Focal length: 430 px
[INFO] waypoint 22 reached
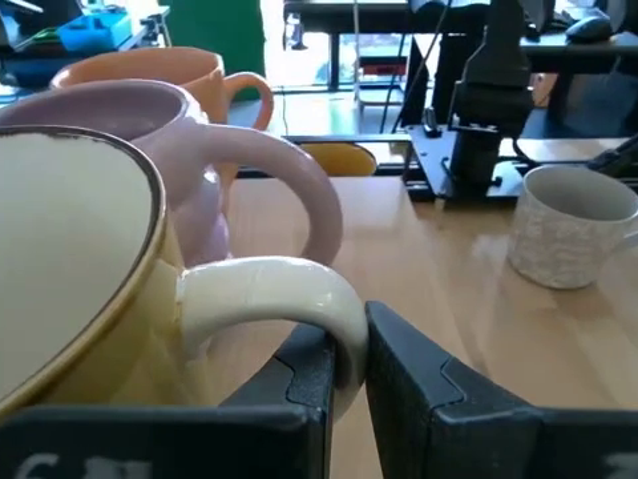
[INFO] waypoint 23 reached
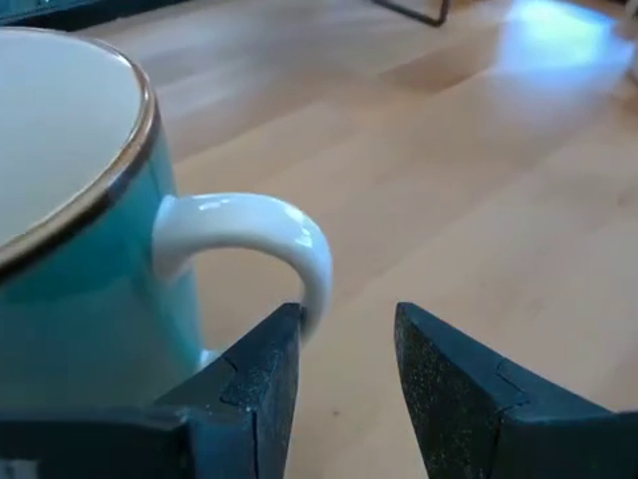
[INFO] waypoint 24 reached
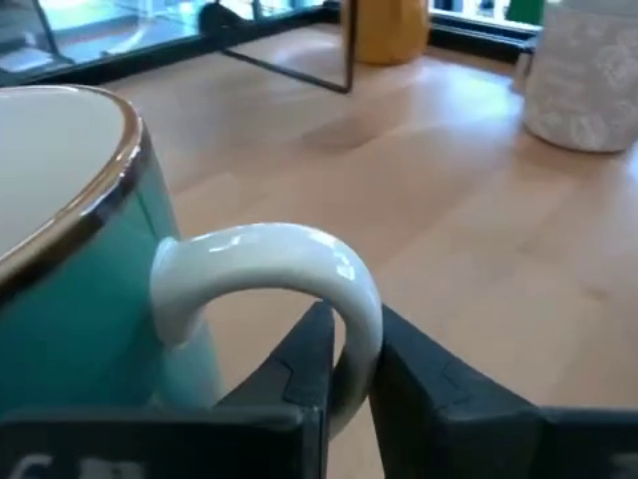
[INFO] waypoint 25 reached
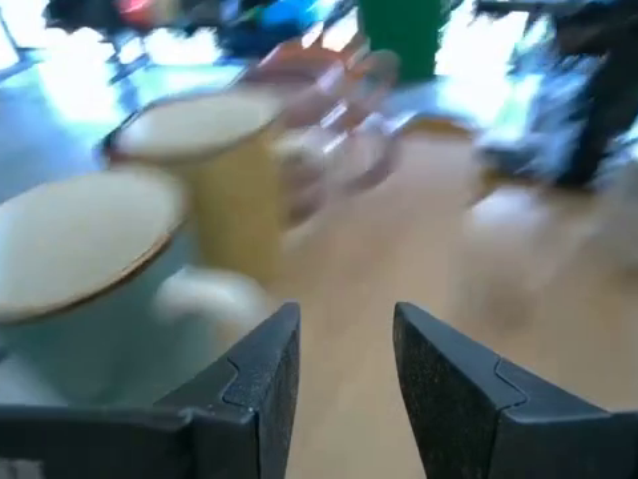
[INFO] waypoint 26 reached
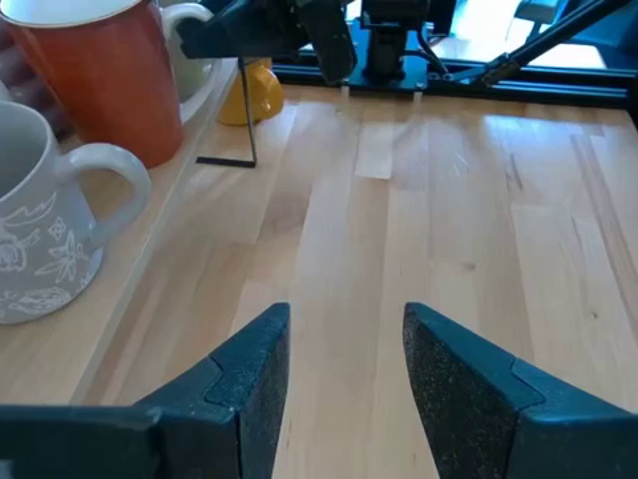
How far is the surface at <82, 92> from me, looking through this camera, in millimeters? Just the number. 257
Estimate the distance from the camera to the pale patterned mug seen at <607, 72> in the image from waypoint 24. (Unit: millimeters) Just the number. 298
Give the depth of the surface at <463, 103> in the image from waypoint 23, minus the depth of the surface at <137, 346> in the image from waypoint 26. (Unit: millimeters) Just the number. -80
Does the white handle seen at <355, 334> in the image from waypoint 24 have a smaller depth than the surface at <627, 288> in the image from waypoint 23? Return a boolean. true
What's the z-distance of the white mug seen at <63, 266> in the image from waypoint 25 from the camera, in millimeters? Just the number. 164
